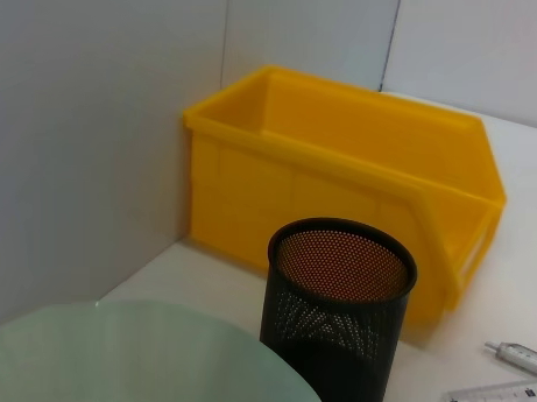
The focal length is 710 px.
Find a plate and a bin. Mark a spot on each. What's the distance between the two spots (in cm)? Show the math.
Plate: at (101, 382), depth ≈ 42.2 cm
Bin: at (346, 185), depth ≈ 47.7 cm
Difference across the image ≈ 19.6 cm
Depth difference = 47.7 - 42.2 = 5.5 cm
Total distance = √(difference across the image² + depth difference²) = √(19.6² + 5.5²) = 20.4 cm
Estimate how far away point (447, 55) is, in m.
0.86
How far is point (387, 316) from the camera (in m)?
0.38
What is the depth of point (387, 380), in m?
0.43
